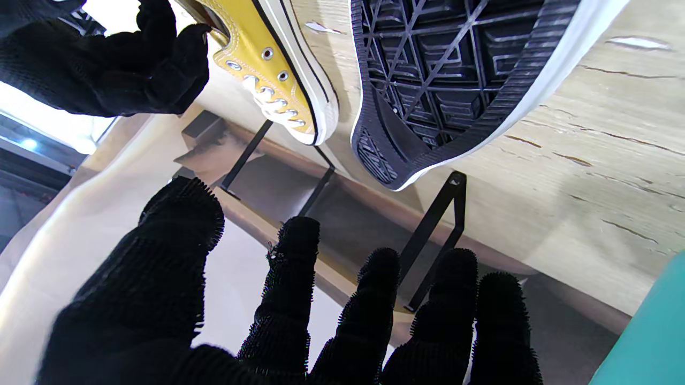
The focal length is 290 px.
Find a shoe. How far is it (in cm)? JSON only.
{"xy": [265, 55], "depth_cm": 20.9}
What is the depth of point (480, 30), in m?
0.085
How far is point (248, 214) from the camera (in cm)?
64.8
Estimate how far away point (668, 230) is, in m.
0.187
